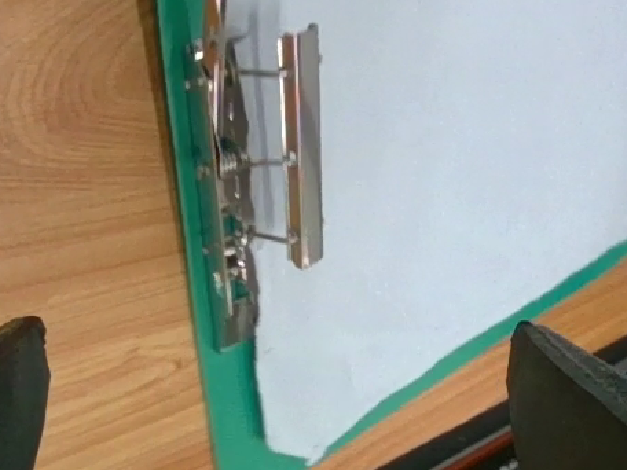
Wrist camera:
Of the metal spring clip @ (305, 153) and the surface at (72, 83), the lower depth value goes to the surface at (72, 83).
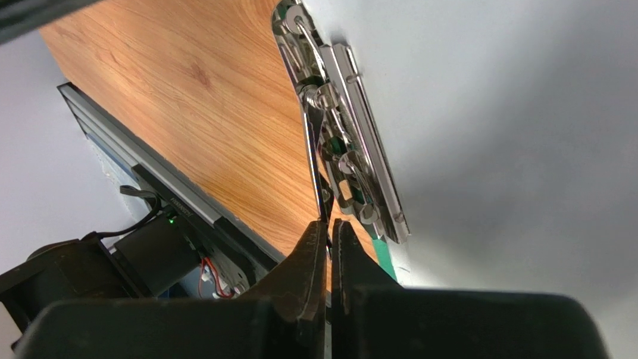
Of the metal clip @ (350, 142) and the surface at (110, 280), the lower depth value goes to the metal clip @ (350, 142).
